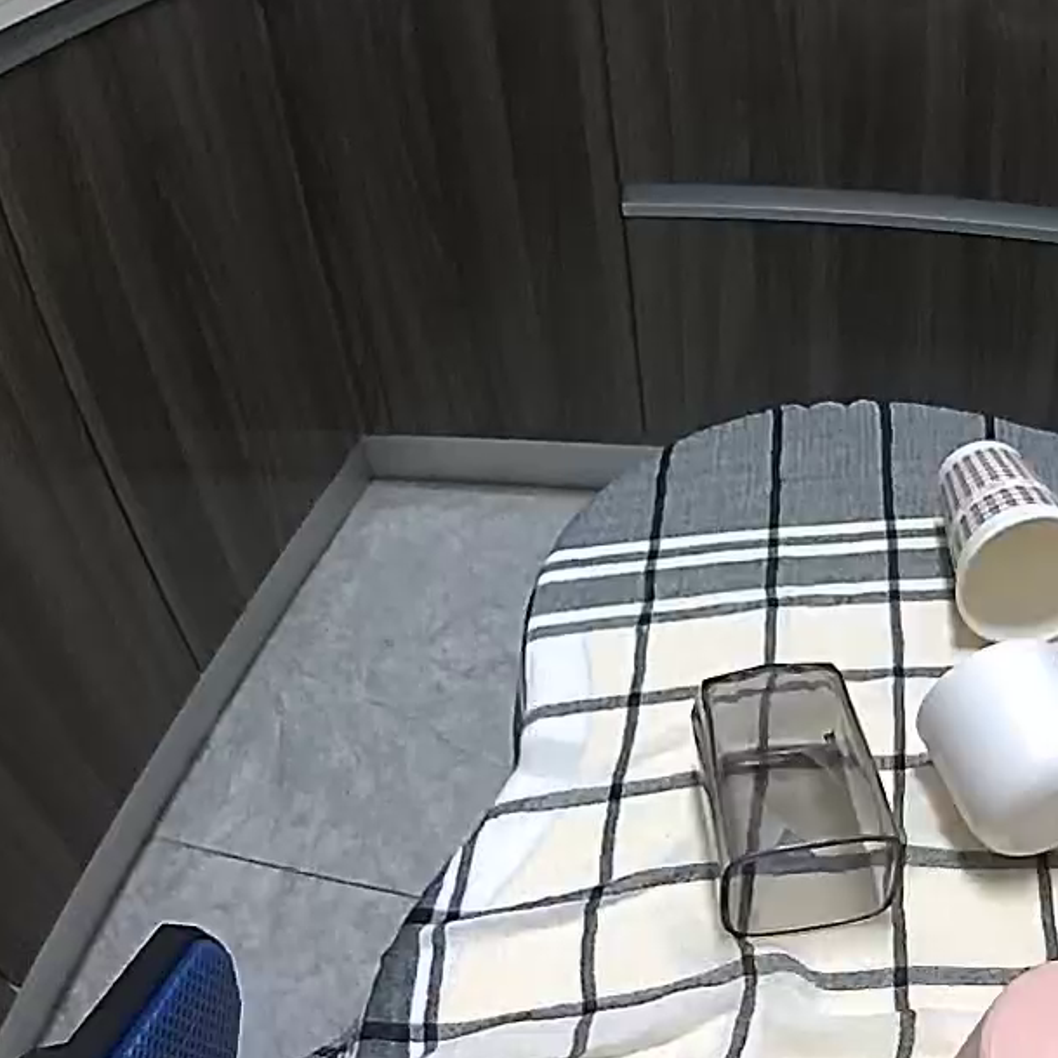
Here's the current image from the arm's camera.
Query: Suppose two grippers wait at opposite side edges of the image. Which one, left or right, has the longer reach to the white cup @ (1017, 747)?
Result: left
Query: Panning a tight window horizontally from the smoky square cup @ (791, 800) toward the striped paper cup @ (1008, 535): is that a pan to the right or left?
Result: right
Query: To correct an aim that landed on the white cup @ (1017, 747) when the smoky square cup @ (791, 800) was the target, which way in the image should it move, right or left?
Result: left
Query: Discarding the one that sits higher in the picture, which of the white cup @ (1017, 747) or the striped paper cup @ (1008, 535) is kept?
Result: the white cup
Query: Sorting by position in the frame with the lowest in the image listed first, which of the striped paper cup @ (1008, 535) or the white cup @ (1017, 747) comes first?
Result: the white cup
